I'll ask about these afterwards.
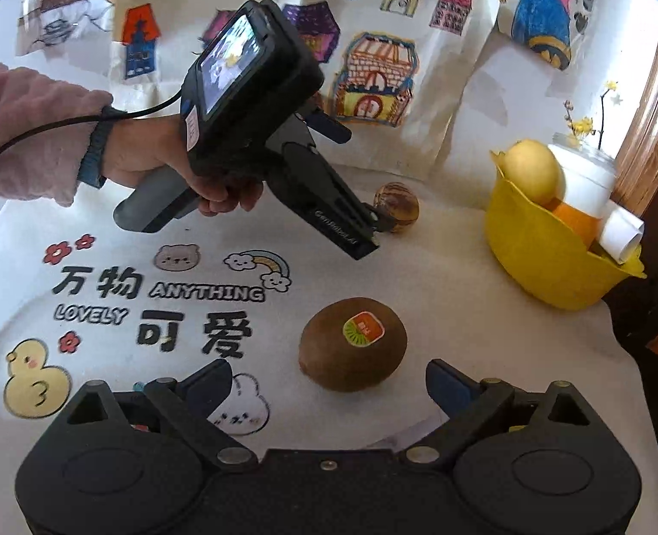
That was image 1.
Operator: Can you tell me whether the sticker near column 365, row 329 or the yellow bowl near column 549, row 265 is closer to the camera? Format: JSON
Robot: {"estimate": "sticker"}
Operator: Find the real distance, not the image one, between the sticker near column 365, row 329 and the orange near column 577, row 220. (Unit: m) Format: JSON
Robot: {"estimate_m": 0.238}
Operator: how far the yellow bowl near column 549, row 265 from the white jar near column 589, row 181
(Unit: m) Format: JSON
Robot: {"estimate_m": 0.092}
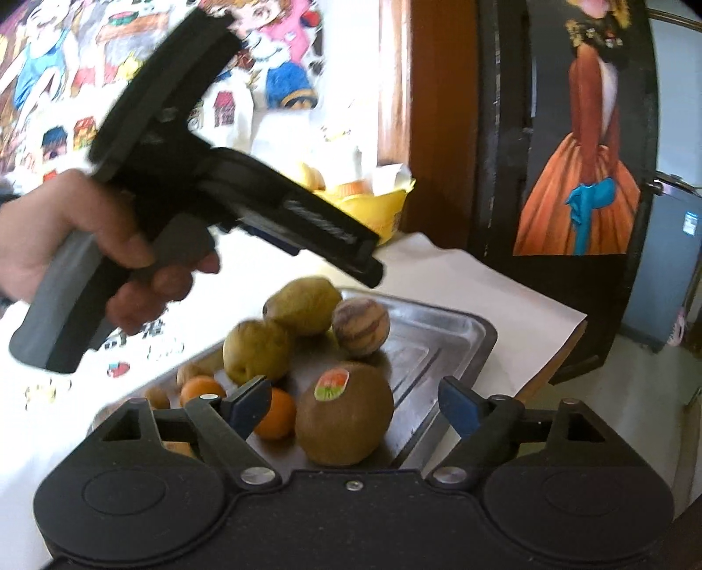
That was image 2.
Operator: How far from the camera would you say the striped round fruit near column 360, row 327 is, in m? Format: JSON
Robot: {"estimate_m": 0.244}
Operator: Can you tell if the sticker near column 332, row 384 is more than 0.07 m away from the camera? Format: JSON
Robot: {"estimate": true}
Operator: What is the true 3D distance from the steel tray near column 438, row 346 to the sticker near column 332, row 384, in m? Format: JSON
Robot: {"estimate_m": 0.132}
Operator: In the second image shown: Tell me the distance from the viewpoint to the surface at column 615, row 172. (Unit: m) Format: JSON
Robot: {"estimate_m": 0.695}
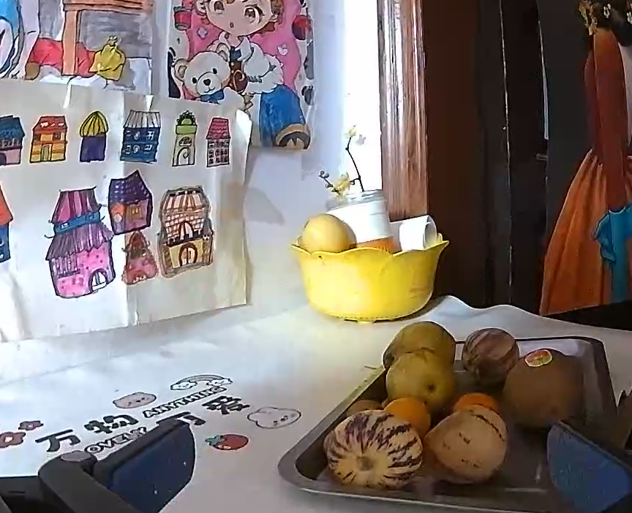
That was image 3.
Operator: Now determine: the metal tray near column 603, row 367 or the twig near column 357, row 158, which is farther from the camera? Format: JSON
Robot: {"estimate": "twig"}
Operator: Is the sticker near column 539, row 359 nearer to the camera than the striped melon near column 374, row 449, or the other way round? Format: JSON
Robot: {"estimate": "striped melon"}
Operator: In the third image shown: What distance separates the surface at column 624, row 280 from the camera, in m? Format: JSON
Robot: {"estimate_m": 1.122}
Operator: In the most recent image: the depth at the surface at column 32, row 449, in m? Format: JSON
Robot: {"estimate_m": 0.349}
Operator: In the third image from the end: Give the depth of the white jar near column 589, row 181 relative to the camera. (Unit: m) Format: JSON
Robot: {"estimate_m": 0.213}
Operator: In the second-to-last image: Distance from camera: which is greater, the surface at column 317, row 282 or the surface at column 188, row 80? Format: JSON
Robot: {"estimate": "surface at column 317, row 282"}
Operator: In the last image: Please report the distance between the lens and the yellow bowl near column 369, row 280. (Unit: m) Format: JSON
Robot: {"estimate_m": 0.656}
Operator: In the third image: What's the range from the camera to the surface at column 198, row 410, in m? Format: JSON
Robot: {"estimate_m": 0.430}
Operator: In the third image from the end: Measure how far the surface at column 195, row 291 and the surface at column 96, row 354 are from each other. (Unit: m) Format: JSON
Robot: {"estimate_m": 0.087}
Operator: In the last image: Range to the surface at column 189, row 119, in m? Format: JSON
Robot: {"estimate_m": 0.636}
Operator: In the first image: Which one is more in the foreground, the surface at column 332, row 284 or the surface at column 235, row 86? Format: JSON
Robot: {"estimate": "surface at column 235, row 86"}
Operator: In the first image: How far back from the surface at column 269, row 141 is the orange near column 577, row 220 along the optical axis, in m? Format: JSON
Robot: {"estimate_m": 0.066}
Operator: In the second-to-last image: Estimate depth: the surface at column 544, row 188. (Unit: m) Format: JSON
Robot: {"estimate_m": 0.674}
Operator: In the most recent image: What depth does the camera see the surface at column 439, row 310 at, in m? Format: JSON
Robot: {"estimate_m": 0.727}
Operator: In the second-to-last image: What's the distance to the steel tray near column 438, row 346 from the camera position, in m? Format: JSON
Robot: {"estimate_m": 0.268}
